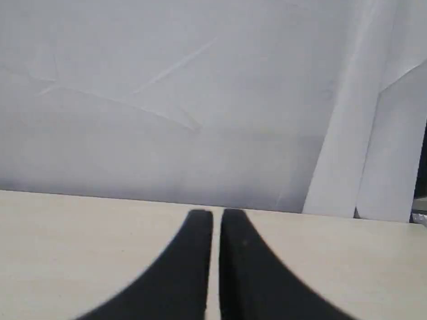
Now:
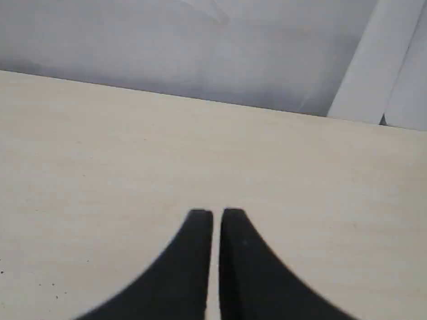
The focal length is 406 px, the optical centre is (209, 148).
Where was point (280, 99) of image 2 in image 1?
[256, 198]
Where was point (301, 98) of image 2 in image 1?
[276, 196]
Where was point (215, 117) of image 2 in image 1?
hidden
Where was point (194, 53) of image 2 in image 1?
[170, 160]
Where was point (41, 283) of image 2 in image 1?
out of view
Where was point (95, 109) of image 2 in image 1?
[73, 222]
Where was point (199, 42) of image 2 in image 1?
[174, 150]
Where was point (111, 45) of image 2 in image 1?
[90, 157]
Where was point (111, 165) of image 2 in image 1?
[88, 282]
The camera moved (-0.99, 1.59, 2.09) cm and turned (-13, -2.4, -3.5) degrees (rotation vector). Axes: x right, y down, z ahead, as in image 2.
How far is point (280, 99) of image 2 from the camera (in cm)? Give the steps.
Same point in image 1: (256, 198)
Lens distortion: small
Corrected for the turn = (256, 198) rotated by (13, 2.4, 3.5) degrees = (273, 109)
Shift in y = 109 - 99 = 10 px
Pixels from centre = 109 - 148 = -39 px
Depth = (focal length * move down - pixels from centre * move ahead) / shift = (406 * 1.59 - (-39) * 2.09) / 10 = (645.54 - (-81.51)) / 10 = 727.05 / 10 = 72.7 cm
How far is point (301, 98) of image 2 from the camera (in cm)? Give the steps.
Same point in image 1: (276, 196)
Lens distortion: small
Corrected for the turn = (276, 196) rotated by (13, 2.4, 3.5) degrees = (293, 108)
Shift in y = 108 - 98 = 10 px
Pixels from centre = 108 - 148 = -40 px
Depth = (focal length * move down - pixels from centre * move ahead) / shift = (406 * 1.59 - (-40) * 2.09) / 10 = (645.54 - (-83.6)) / 10 = 729.14 / 10 = 72.9 cm
